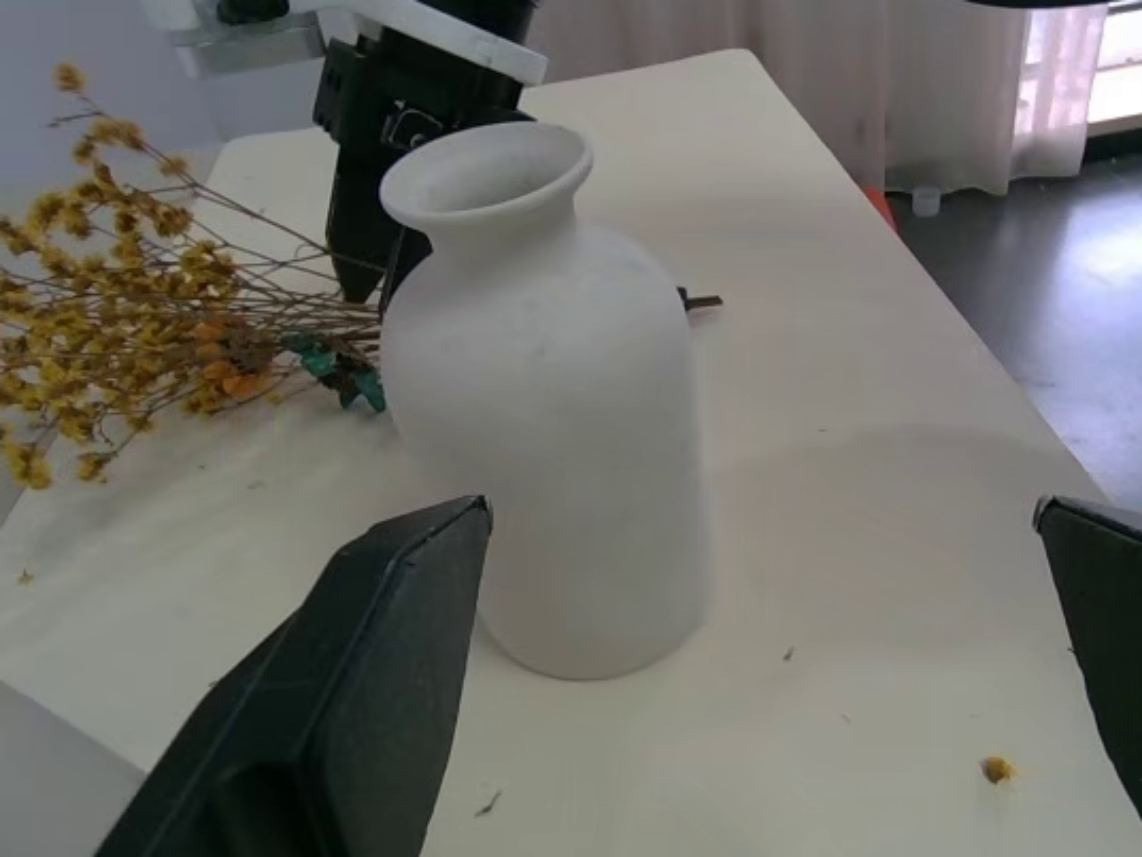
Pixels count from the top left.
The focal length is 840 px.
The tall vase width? Around 7.4 centimetres
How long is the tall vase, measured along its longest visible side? Around 15.3 centimetres
